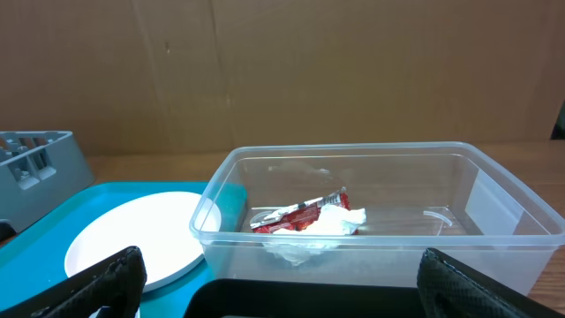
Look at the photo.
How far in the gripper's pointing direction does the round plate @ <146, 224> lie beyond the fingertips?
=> 26.0 centimeters
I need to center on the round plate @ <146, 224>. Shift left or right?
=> left
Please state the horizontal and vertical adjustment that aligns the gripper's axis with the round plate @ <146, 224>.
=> 19.4 centimeters left / 18.7 centimeters down
